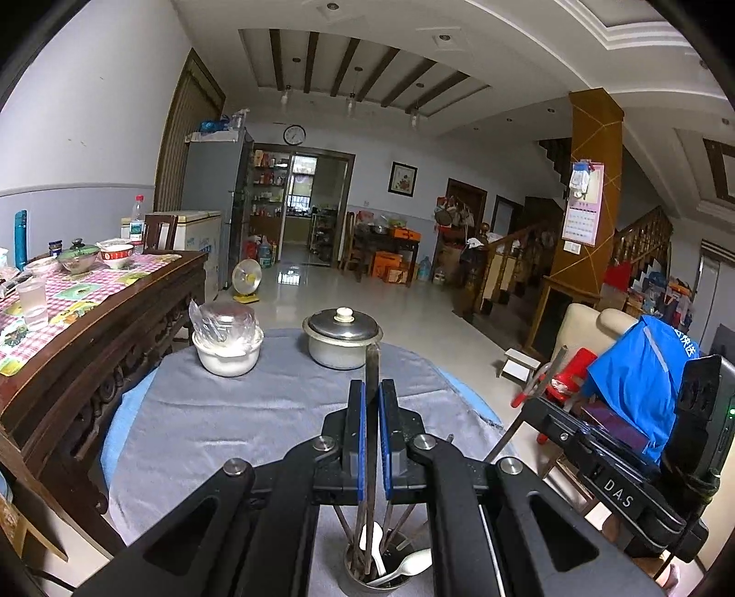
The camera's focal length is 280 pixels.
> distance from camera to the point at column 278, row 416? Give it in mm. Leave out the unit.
535
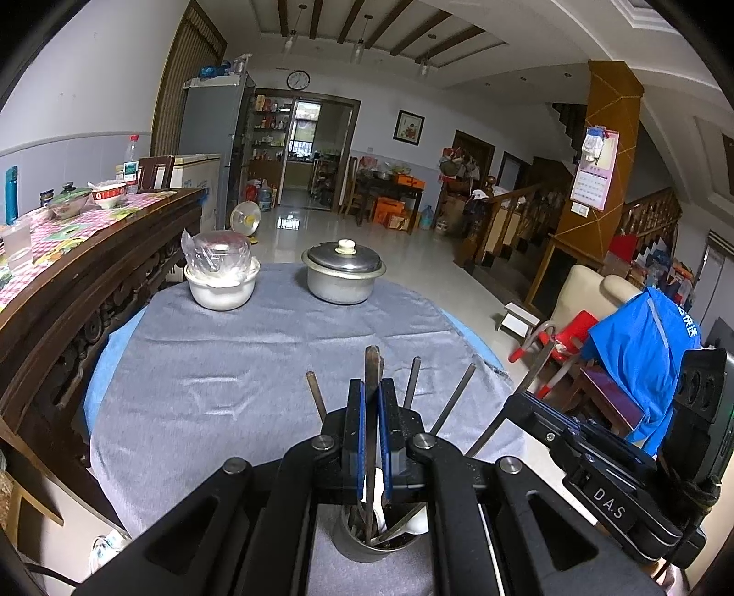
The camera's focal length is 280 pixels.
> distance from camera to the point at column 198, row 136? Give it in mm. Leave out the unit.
2074
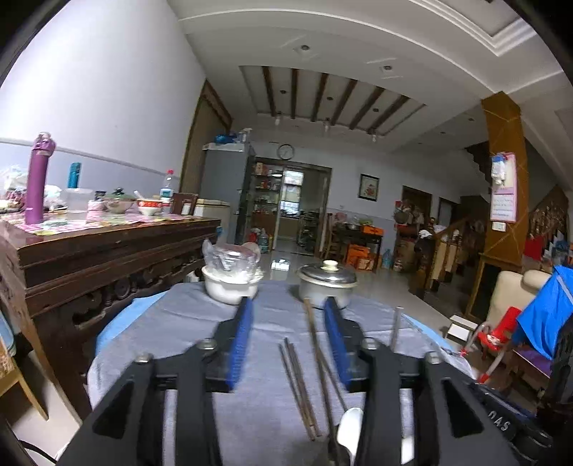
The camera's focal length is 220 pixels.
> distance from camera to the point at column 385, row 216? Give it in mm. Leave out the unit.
4838
